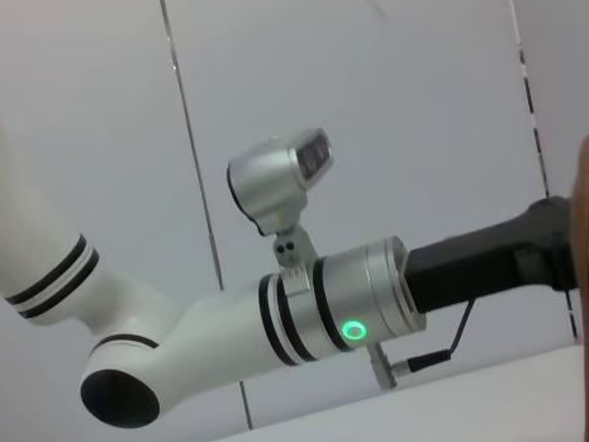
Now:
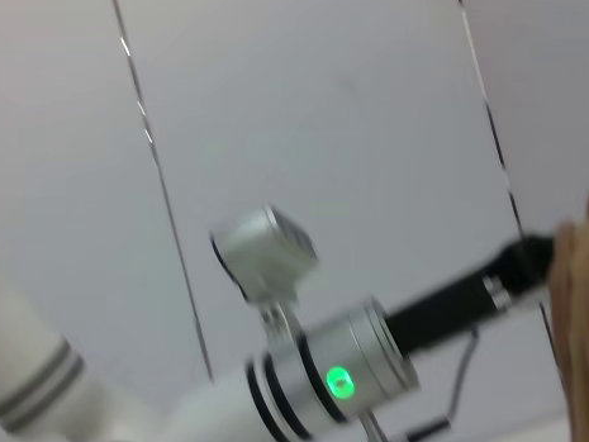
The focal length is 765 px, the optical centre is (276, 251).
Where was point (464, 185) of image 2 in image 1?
[484, 116]
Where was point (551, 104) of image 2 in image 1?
[580, 38]
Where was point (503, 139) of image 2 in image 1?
[528, 72]
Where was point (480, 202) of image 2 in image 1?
[499, 134]
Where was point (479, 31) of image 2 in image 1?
out of view
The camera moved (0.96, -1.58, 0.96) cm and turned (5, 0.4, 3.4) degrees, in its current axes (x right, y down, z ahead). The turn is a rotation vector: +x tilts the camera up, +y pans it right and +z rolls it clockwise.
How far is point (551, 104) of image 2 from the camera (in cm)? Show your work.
In image 1: (580, 38)
Lens distortion: small
Corrected for the turn = (580, 38) rotated by (-5, -0.4, -3.4) degrees = (557, 92)
Shift in y = 92 - 104 = -12 px
Pixels from centre = 92 - 251 = -159 px
Depth = (focal length * move down - pixels from centre * move ahead) / shift = (765 * (-1.58) - (-159) * 0.96) / (-12) = (-1208.7 - (-152.64)) / (-12) = -1056.06 / (-12) = 88.0 cm
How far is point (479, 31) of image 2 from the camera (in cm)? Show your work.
In image 1: out of view, so can't triangulate
Depth ~ 92.4 cm
